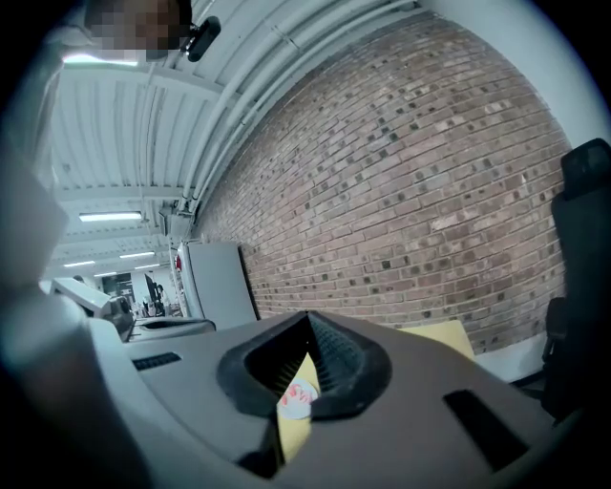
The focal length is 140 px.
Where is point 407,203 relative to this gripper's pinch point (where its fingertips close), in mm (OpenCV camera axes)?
(472, -217, 475)

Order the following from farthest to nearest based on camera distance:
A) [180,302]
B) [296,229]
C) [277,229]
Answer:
[180,302] > [277,229] > [296,229]

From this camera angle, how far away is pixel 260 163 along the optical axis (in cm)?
122.3

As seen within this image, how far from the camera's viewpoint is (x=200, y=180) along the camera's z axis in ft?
5.460

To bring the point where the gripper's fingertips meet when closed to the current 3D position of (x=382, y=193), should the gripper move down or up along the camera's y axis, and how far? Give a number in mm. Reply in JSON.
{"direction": "up", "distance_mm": 280}

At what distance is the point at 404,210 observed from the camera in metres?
0.593

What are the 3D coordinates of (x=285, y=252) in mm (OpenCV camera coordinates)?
(-162, 103, 1091)

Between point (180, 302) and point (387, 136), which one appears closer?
point (387, 136)

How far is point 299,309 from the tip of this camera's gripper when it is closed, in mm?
1078

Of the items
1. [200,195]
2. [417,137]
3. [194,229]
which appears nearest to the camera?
[417,137]

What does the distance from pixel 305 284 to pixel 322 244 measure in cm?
32.5

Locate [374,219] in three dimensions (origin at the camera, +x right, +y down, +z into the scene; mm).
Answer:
(341, -101, 683)

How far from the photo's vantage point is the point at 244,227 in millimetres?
1451

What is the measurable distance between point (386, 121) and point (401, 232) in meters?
0.586

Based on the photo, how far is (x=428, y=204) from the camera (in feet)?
1.718

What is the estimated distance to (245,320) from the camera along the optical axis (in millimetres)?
1277

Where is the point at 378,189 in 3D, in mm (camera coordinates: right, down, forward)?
(357, -248, 657)

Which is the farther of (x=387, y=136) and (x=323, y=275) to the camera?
(x=323, y=275)

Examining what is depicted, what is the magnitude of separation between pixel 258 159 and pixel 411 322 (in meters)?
1.687

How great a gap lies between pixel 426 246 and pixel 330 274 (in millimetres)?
542

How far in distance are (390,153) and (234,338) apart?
2.775 ft

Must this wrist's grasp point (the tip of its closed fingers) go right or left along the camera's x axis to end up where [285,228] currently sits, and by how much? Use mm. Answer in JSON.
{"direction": "left", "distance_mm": 152}

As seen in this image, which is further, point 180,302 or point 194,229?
point 194,229

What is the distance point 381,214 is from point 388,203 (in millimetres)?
61

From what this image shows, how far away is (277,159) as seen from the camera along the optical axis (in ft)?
3.528

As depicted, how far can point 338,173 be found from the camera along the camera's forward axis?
779 mm

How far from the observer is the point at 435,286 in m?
0.517
